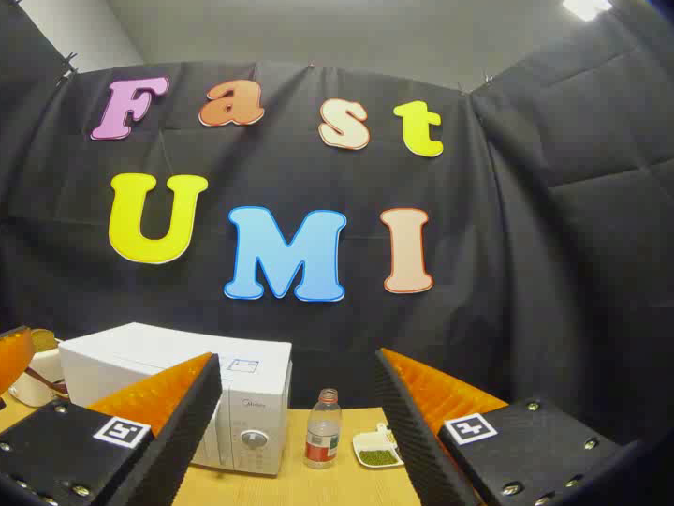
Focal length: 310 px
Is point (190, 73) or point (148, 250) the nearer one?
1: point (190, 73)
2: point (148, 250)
2: point (148, 250)
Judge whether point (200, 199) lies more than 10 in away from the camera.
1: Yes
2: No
1: Yes
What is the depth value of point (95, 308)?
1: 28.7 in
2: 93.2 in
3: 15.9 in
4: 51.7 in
1: 28.7 in
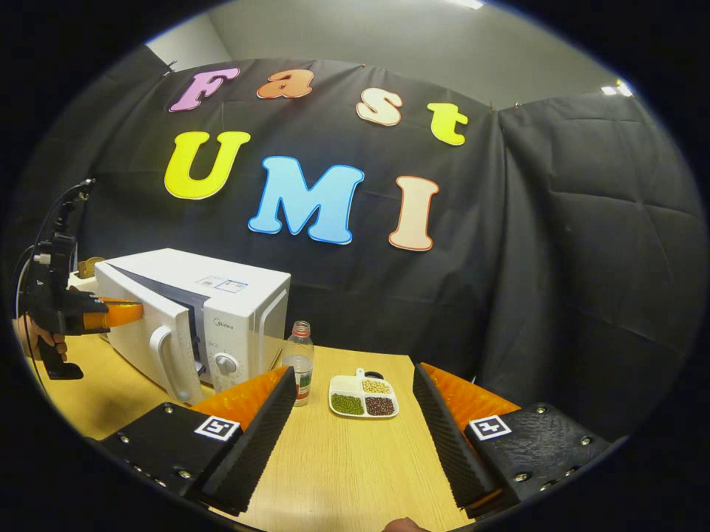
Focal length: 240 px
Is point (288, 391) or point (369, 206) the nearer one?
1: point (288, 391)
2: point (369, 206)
1: point (288, 391)
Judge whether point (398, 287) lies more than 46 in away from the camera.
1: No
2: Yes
1: No
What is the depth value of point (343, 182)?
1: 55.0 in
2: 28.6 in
2: 28.6 in
